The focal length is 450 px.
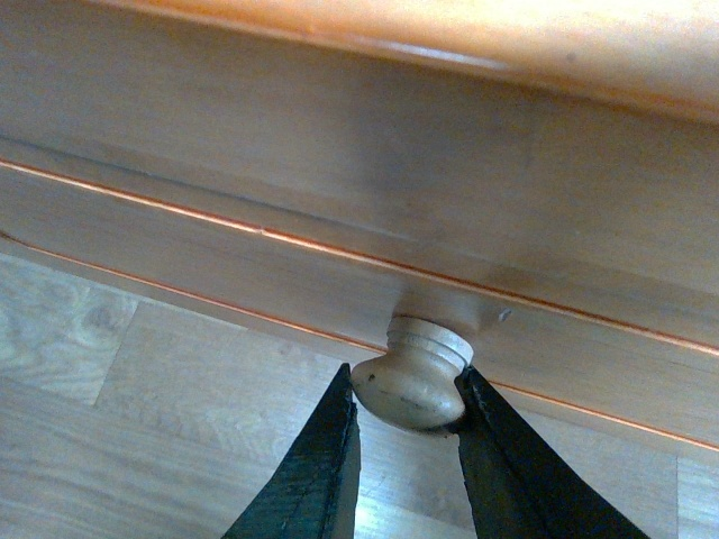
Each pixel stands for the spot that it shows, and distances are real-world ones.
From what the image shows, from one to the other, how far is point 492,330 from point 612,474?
1.289ft

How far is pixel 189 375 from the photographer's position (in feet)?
1.391

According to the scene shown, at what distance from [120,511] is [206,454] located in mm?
82

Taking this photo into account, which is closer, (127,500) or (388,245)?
(388,245)

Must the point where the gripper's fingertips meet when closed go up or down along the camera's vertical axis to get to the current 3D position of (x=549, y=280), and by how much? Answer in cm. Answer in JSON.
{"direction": "up", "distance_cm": 2.2}

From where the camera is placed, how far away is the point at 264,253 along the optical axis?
79mm

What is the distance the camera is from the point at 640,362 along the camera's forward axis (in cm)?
7.6

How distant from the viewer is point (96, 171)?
71 mm

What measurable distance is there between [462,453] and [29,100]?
9.1 cm

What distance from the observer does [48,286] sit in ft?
1.516

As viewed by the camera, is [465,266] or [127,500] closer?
[465,266]

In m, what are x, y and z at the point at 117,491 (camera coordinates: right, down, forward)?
(-0.212, 0.189, 0.386)

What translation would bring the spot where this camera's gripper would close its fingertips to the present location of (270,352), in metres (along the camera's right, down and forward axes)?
(-0.095, 0.052, 0.333)

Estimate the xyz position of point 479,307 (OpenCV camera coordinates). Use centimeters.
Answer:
(2.0, 0.5, 7.5)

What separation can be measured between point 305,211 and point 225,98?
0.066 feet

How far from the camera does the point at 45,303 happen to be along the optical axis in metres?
0.454

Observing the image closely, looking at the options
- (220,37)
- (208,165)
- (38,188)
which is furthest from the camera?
(38,188)

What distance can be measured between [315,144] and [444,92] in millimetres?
17

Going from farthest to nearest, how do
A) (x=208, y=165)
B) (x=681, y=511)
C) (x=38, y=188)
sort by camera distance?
(x=681, y=511), (x=38, y=188), (x=208, y=165)

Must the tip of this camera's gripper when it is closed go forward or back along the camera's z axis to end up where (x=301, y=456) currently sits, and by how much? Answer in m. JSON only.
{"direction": "back", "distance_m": 0.031}

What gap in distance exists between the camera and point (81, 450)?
39.9 centimetres

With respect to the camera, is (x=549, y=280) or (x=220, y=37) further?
(x=549, y=280)

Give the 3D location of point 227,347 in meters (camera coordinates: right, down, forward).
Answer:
(-0.130, 0.071, 0.436)

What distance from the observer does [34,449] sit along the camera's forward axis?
40.0 centimetres

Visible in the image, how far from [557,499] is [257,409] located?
1.255 ft

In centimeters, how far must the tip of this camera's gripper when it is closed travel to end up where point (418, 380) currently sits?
1.8

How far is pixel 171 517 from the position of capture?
1.241ft
